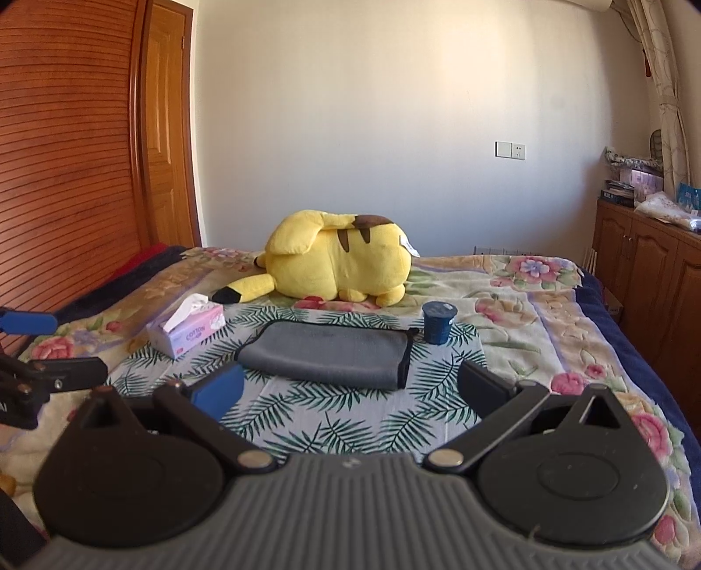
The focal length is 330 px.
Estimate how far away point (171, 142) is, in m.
1.636
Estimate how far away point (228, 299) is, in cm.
77.1
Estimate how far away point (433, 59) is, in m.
1.380
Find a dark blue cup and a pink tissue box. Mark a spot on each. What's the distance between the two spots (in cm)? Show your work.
Dark blue cup: pixel (439, 315), depth ≈ 58.9 cm
Pink tissue box: pixel (203, 323), depth ≈ 61.0 cm
Gap in the image plane ≈ 46.5 cm
Depth gap = 61.0 - 58.9 = 2.1 cm
Total distance = √(gap in the image plane² + depth gap²) = √(46.5² + 2.1²) = 46.5 cm
